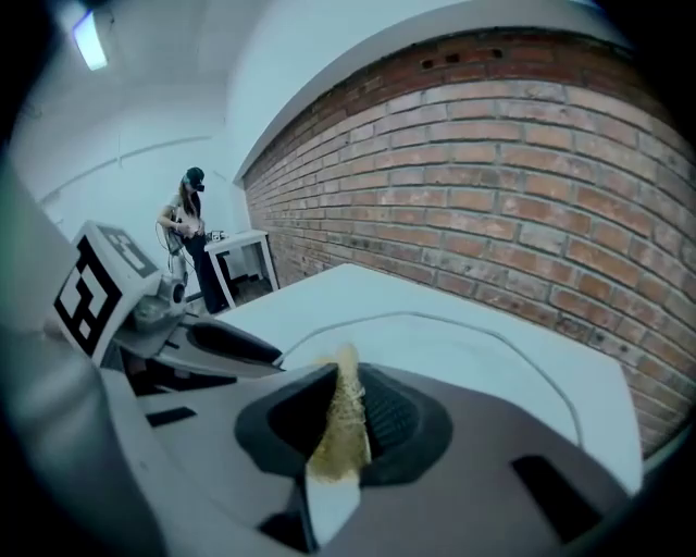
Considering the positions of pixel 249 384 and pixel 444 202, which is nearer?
pixel 249 384

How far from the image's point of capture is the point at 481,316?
0.903 ft

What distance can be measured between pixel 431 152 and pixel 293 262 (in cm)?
111.1

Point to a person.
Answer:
(193, 234)

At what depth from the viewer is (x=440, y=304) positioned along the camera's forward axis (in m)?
0.325

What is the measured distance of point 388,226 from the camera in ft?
1.737

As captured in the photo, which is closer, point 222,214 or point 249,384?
point 249,384

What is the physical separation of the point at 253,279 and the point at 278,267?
0.927 m

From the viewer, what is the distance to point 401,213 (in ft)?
1.564

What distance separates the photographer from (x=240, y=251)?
1.986 m

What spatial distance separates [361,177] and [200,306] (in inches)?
97.09

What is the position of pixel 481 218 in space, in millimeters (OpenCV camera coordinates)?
(320, -154, 322)

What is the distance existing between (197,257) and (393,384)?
193.9 centimetres

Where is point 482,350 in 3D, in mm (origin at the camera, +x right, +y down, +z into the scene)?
(209, 109, 205)

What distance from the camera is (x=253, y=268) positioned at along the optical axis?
210.0cm

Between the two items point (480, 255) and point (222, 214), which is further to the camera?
point (222, 214)

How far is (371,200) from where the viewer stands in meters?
0.540

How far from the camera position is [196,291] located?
1866 millimetres
